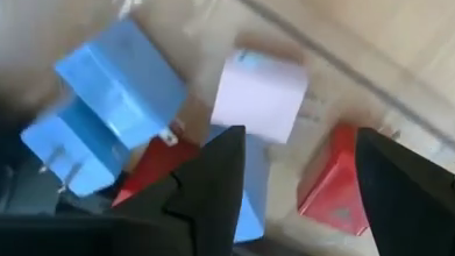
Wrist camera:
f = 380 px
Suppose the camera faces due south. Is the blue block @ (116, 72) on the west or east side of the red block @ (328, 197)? east
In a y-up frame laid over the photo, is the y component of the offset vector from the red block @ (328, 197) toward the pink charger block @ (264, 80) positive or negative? positive
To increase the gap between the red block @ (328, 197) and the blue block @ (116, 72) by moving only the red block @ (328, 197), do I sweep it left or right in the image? right
